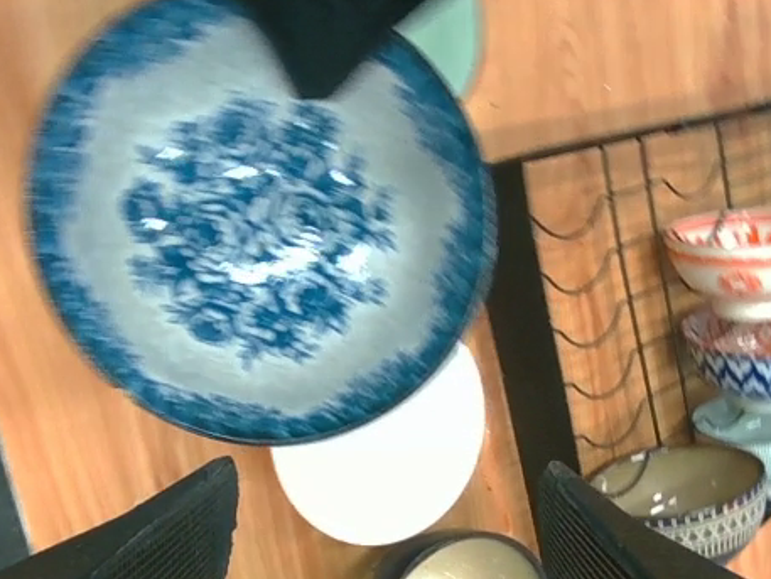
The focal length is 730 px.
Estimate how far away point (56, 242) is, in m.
0.18
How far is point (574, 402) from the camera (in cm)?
49.4
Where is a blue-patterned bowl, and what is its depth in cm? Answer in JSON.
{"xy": [265, 223], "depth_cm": 22.9}
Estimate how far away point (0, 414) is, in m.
0.30
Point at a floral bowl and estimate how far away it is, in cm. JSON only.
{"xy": [751, 255], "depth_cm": 44.4}
